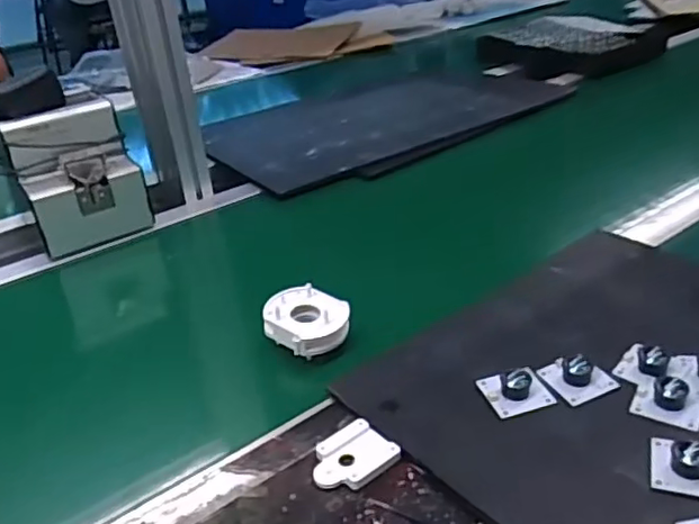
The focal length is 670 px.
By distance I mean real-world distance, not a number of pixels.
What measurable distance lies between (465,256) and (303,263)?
21.7cm

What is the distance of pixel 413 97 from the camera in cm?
118.7

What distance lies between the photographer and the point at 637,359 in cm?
50.2

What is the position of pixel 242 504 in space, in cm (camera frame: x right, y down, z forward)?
(-6.9, 15.7, 43.7)

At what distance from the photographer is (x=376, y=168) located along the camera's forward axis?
92.1 cm

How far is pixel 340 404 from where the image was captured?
0.505 meters

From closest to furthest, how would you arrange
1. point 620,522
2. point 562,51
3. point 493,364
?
point 620,522
point 493,364
point 562,51

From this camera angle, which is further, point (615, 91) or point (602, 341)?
point (615, 91)

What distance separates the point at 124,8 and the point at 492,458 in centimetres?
67.6

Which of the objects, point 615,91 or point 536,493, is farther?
point 615,91

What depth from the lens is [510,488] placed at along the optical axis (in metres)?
0.426

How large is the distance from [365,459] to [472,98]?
835 mm

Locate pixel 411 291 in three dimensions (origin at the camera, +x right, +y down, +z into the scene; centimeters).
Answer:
(8.1, 3.9, 88.0)

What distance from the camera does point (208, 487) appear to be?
0.452m

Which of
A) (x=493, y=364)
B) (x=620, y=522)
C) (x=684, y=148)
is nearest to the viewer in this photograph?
(x=620, y=522)

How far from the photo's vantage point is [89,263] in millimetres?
790

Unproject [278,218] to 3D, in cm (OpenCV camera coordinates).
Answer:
(-9.4, -5.8, 89.5)

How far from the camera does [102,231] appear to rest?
0.781m

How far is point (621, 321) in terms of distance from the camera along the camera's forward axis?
0.551m

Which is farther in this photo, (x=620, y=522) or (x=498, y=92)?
(x=498, y=92)

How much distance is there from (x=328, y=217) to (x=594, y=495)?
55.8 centimetres

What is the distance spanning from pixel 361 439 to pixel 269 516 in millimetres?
81

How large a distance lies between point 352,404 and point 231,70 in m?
1.209
